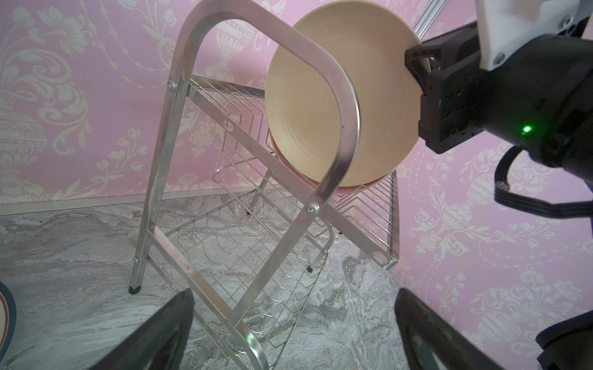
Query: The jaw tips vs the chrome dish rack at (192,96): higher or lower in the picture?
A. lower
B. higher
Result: A
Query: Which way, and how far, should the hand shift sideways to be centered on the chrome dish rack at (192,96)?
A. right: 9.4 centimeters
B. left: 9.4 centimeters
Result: B
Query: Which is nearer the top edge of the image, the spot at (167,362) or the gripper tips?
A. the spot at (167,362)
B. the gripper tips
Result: B
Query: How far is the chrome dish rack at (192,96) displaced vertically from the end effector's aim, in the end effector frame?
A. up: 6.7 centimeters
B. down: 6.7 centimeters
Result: A
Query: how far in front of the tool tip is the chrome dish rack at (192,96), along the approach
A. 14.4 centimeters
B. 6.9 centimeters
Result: A
